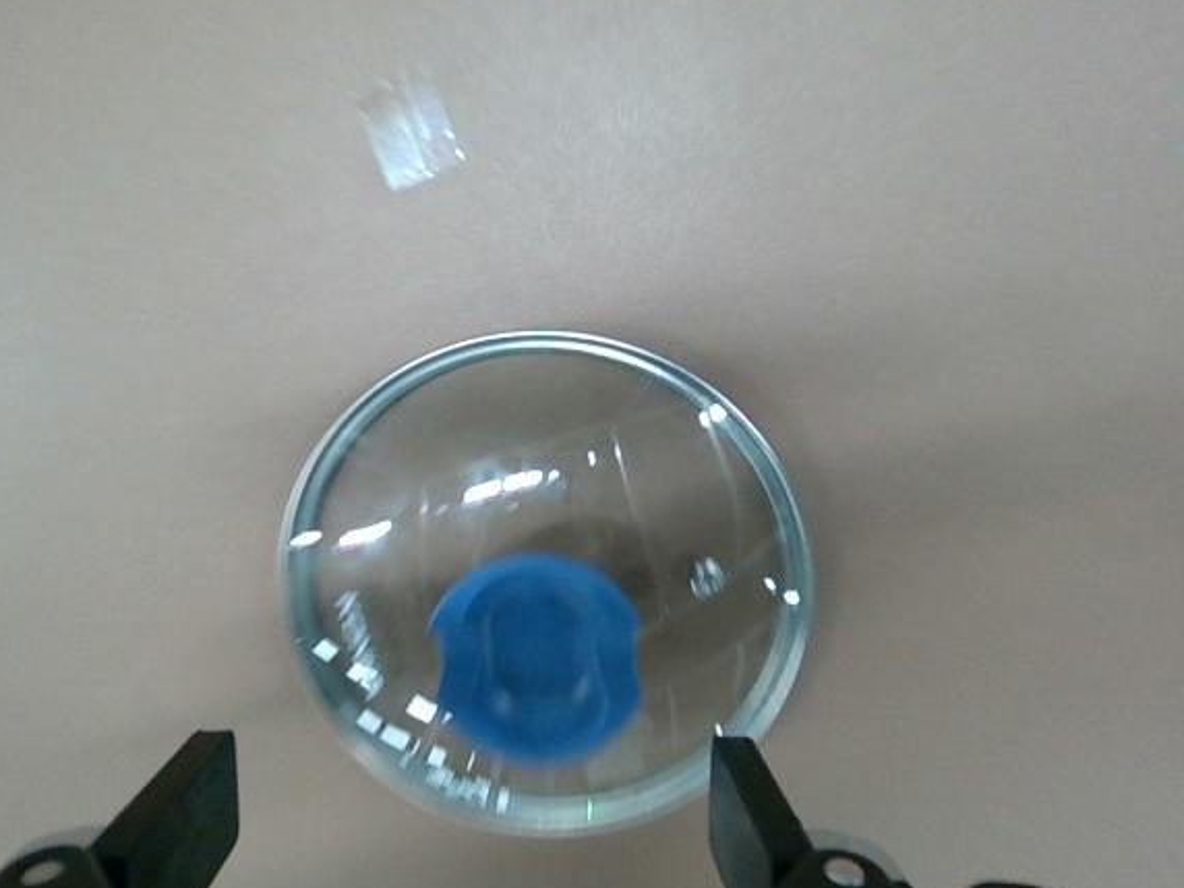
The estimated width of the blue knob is 52 millimeters.
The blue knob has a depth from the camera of 217 millimeters.
